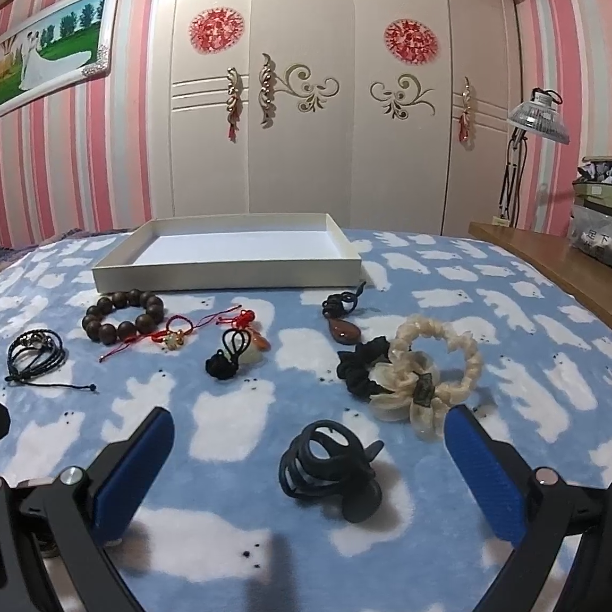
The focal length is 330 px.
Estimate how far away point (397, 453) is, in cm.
18.0
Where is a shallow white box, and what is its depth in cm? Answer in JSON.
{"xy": [228, 251], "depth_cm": 48.1}
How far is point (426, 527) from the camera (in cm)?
13.5
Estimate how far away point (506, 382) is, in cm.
23.1
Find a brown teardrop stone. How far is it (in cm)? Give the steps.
Pixel: (343, 332)
Edges: (329, 327), (359, 338)
Size in the image = sqrt((359 - 329)**2 + (338 - 327)**2) = 32 px
Real size ~ 2.9 cm
Depth = focal length * real size / size in the image = 330 * 2.9 / 32 = 29.9 cm
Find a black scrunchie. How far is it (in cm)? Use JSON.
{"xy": [355, 366], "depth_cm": 23.8}
